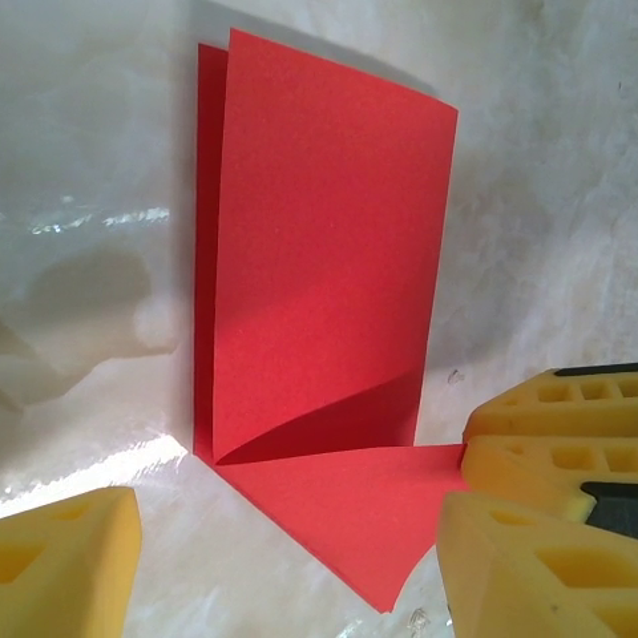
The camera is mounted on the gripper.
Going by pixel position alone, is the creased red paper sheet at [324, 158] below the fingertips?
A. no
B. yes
A
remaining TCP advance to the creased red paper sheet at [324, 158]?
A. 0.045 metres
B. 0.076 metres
B
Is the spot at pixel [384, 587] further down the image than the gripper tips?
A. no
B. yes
B
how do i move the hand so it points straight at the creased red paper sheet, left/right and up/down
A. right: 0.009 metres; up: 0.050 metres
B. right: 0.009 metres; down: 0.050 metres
A
